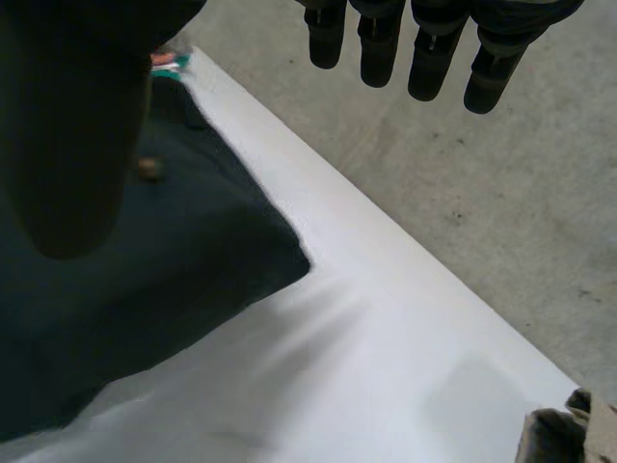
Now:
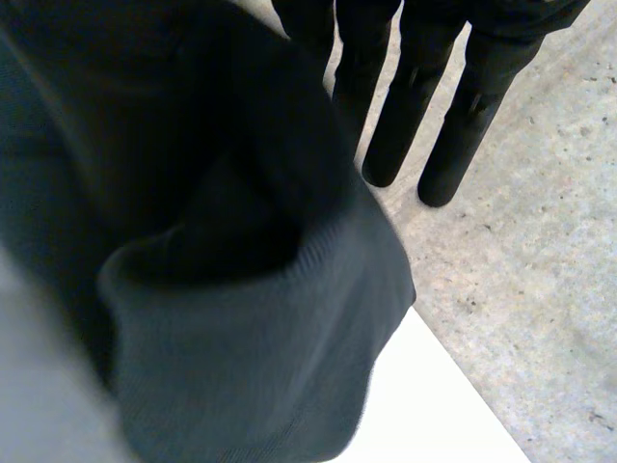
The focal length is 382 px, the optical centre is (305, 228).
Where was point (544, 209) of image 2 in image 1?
[509, 110]
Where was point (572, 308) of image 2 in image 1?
[549, 200]
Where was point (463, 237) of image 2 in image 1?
[439, 157]
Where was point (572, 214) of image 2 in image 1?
[537, 109]
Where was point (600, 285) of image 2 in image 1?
[572, 173]
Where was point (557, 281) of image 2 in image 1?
[532, 177]
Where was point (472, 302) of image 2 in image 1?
[458, 215]
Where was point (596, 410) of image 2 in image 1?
[583, 287]
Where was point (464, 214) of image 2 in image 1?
[436, 134]
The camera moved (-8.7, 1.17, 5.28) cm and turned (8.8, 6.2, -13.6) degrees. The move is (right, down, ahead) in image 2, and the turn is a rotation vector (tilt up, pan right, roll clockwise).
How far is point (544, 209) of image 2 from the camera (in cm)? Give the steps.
Same point in image 1: (509, 110)
Lens distortion: small
Without the rotation = (509, 110) rotated by (-8.8, -6.2, 13.6) degrees = (468, 218)
Disparity in x = 468 - 544 = -76 px
Pixels from centre = 468 - 305 = 163 px
Depth = (focal length · move right - pixels from centre · move ahead) / disparity = (382 · (-8.7) - 163 · 5.28) / (-76) = (-3323.4 - 860.64) / (-76) = -4184.04 / (-76) = 55.1 cm
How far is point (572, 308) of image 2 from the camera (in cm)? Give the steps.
Same point in image 1: (549, 200)
Lens distortion: small
Without the rotation = (549, 200) rotated by (-8.8, -6.2, 13.6) degrees = (490, 309)
Disparity in x = 490 - 572 = -82 px
Pixels from centre = 490 - 305 = 185 px
Depth = (focal length · move right - pixels from centre · move ahead) / disparity = (382 · (-8.7) - 185 · 5.28) / (-82) = (-3323.4 - 976.8) / (-82) = -4300.2 / (-82) = 52.4 cm
